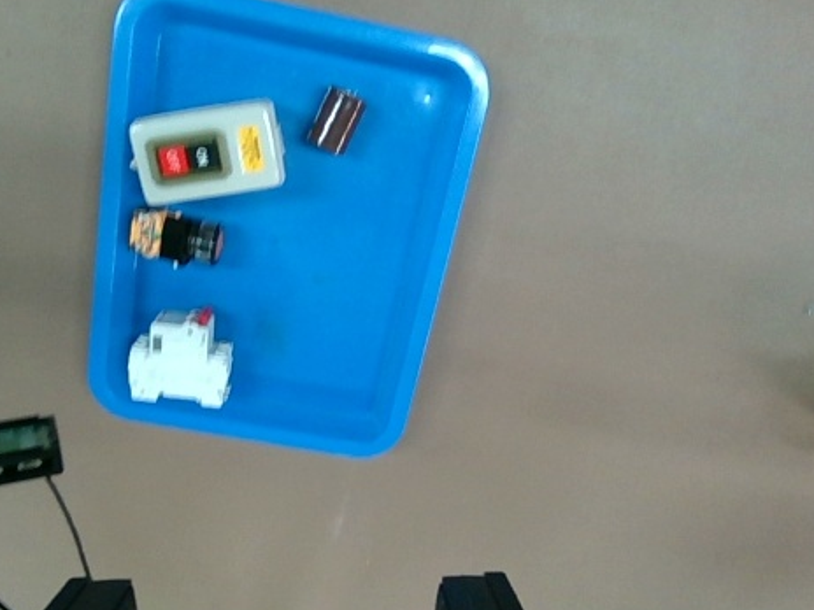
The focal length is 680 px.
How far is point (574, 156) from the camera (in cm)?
52.2
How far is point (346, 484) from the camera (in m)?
0.630
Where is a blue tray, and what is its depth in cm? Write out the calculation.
Position in the image: (321, 288)
Edge pixels: (222, 433), (312, 12)
Size in the image = sqrt((312 - 222)**2 + (433 - 12)**2) = 431 px
True size ~ 32.9 cm
Distance = focal length * true size / size in the image = 680 * 32.9 / 431 = 51.9 cm
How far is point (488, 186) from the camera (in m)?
0.530
